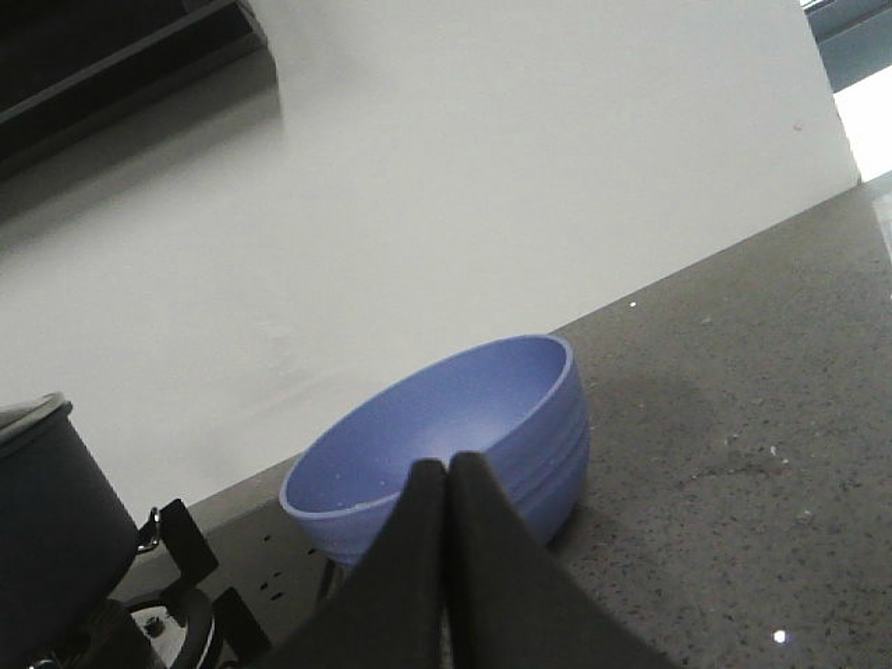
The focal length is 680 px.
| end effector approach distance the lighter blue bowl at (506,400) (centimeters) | 23.6 |
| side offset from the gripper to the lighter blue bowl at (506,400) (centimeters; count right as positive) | +3.3 |
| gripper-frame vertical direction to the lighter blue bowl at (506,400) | down |
